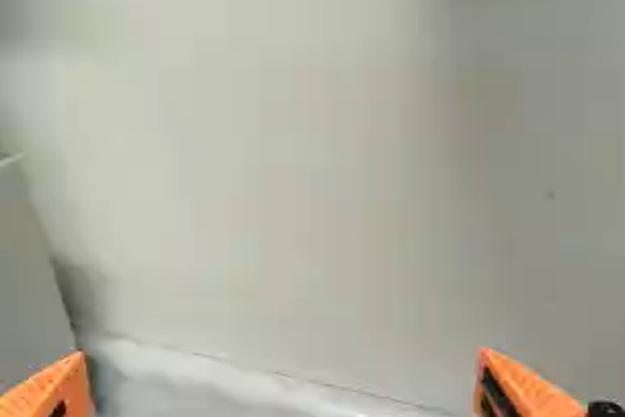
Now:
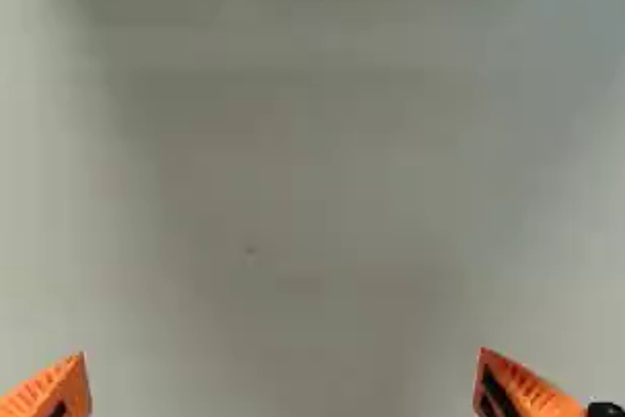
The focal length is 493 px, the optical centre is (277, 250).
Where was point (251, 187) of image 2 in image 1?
[568, 139]
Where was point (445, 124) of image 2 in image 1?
out of view
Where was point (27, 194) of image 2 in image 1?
[346, 138]
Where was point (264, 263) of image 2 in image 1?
[559, 210]
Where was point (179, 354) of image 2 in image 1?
[447, 289]
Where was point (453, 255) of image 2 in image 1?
out of view
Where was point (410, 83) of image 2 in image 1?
out of view
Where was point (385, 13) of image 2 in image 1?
out of view
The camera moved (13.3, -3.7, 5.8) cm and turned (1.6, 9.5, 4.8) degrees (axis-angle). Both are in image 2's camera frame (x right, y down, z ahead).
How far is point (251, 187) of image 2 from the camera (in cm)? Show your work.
In image 1: (568, 139)
Lens distortion: small
Corrected for the turn = (568, 139) rotated by (-1.6, -9.5, -4.8) degrees = (457, 142)
Shift in x = 457 - 251 = 206 px
Pixels from centre = 457 - 277 = 180 px
Depth = (focal length × move right - pixels from centre × move ahead) / shift = (493 × 13.3 - 180 × 5.8) / 206 = (6556.9 - 1044) / 206 = 5512.9 / 206 = 26.8 cm
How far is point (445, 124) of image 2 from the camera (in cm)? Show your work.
In image 1: out of view, so can't triangulate
Depth ≈ 23.5 cm
